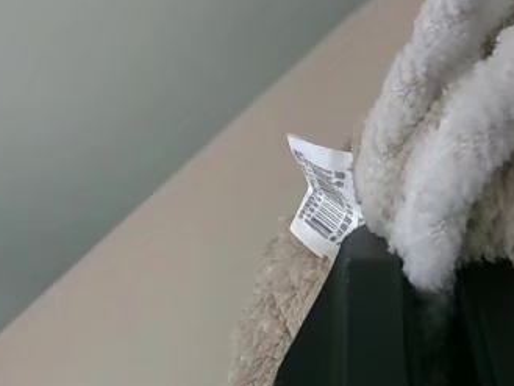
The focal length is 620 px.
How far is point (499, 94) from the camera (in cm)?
6.8
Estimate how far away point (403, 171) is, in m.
0.07
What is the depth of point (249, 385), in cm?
10.1
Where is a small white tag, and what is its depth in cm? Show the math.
Pixel: (327, 218)
Edges: (323, 148), (327, 257)
Apparent size = sqrt((327 - 323)^2 + (257 - 148)^2) = 109 px
Physical size ≈ 2.0 cm
Distance from the camera = focal length * physical size / apparent size = 620 * 2.0 / 109 = 11.4 cm
